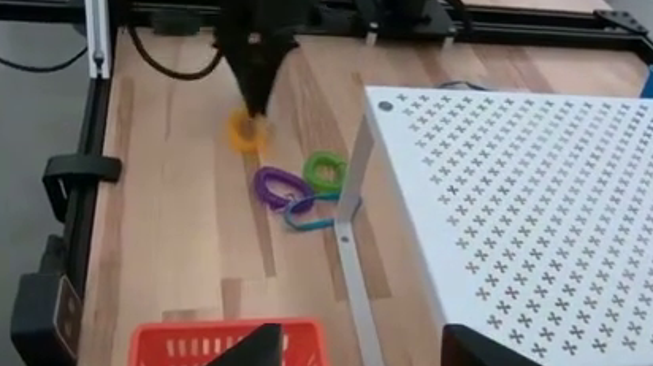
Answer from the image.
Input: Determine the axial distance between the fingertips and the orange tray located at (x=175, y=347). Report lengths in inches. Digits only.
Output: 7.1
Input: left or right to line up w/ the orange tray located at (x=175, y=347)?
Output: left
